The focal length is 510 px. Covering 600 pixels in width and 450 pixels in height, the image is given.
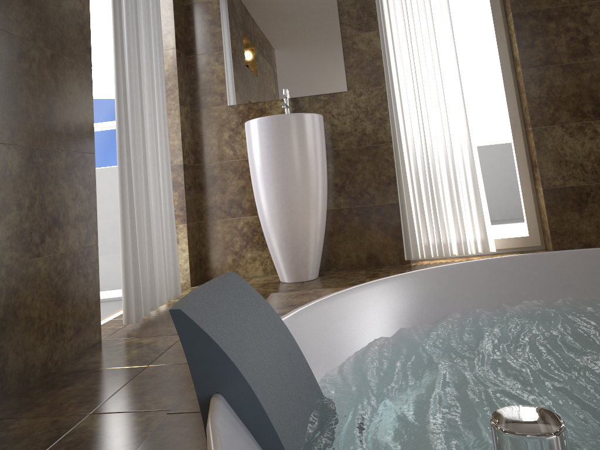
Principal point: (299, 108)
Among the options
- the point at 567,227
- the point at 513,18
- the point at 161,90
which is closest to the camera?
the point at 161,90

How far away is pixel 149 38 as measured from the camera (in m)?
2.64

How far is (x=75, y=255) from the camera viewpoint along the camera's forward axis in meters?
1.83

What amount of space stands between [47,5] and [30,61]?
0.25 m

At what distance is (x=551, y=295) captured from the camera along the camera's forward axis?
61.0 inches

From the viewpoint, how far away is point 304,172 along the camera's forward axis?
2.72 meters

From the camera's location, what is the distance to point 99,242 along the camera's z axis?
2.93 m

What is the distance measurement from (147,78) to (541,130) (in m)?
2.25

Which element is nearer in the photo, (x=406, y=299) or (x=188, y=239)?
(x=406, y=299)

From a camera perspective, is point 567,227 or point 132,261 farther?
point 567,227

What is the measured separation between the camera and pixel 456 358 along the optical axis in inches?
44.3

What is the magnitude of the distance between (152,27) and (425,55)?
5.28 ft

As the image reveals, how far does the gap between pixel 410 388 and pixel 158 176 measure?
1.80m

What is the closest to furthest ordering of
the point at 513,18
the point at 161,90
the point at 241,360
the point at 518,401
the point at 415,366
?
the point at 241,360 → the point at 518,401 → the point at 415,366 → the point at 161,90 → the point at 513,18

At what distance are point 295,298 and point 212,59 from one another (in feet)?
6.33

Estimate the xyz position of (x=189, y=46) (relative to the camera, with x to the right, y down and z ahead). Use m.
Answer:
(-0.73, -0.41, 3.34)

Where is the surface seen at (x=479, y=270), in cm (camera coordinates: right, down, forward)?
(56, 51, 160)

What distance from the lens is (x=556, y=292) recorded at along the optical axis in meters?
1.55

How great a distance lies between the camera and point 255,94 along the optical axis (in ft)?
10.6

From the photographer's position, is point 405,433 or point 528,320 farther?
point 528,320

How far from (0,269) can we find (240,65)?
6.62 ft

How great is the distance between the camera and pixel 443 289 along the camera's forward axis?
1523mm

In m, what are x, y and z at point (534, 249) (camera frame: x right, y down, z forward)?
(1.39, 0.84, 3.01)
